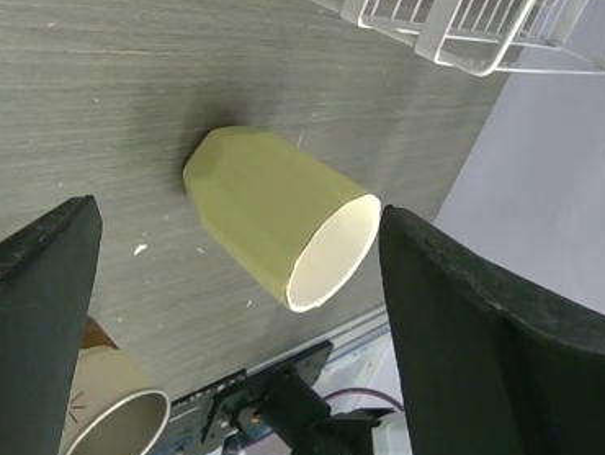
Measure the width of the pale yellow mug from the image. In mm, please. Roughly is fine. Return JSON.

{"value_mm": 76}

depth of the pale yellow mug
In mm, please. Roughly is fine. Return JSON.

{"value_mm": 359}

Let me know the length of the pale yellow mug. In mm, please. Roughly is fine. Return JSON.

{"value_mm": 129}

Please determine how far apart the pale yellow mug seen at (280, 215) and the metallic-brown cup seen at (108, 432) are. In mm, please. Roughly is fine. Return JSON.

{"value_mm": 183}

